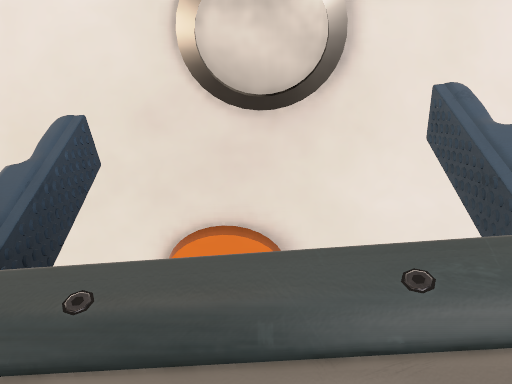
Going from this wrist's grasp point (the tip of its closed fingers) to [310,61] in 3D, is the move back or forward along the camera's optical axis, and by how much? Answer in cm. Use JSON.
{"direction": "forward", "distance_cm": 10.4}

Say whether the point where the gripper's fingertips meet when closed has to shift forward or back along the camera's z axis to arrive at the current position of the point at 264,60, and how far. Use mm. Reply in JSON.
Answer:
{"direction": "forward", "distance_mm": 104}

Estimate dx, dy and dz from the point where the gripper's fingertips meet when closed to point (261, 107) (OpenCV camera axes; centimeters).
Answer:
(0.2, -2.7, 11.9)

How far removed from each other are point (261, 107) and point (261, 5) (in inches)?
2.23

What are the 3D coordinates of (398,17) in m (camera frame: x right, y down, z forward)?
(0.075, -0.092, 0.259)

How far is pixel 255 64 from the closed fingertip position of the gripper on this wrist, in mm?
115

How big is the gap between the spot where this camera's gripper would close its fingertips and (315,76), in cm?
11.9

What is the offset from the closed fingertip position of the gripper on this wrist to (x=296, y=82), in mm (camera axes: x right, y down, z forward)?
(22, -39, 111)

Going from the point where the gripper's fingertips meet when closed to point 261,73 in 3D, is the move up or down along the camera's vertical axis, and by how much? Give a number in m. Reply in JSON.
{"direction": "up", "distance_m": 0.044}

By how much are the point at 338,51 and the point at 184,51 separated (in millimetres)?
82

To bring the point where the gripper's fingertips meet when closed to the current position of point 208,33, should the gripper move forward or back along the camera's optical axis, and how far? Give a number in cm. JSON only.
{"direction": "forward", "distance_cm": 9.5}

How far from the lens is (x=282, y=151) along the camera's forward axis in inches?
12.08

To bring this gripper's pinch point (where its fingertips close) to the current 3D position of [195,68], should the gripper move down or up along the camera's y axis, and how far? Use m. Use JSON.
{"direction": "up", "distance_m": 0.046}

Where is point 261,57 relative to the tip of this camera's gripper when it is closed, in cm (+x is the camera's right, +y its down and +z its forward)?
(0.2, -5.1, 10.3)

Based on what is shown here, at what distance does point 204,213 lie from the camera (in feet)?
1.102

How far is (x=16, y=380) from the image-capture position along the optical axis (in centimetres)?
6.4

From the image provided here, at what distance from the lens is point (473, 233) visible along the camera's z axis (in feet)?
1.136

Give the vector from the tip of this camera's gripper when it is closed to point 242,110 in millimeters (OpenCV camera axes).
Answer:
(-9, -27, 128)

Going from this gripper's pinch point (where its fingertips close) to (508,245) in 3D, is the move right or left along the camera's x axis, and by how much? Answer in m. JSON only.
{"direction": "right", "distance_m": 0.038}

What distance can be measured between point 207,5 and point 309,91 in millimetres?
72
